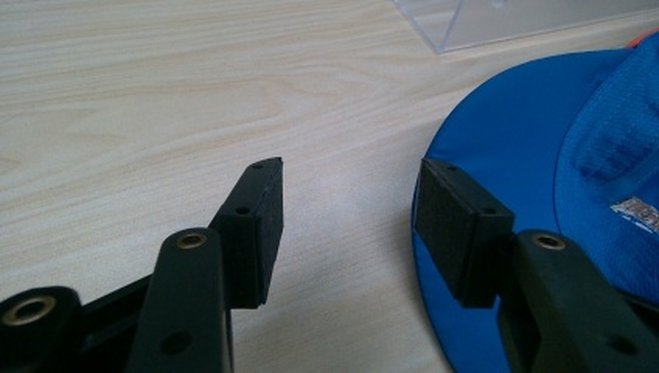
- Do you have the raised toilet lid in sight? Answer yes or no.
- No
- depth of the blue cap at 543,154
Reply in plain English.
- I'd estimate 14.9 cm.
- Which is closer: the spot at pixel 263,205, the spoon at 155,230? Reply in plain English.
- The camera can't see the spoon from here.
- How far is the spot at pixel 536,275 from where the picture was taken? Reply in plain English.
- The depth is 6.2 cm.
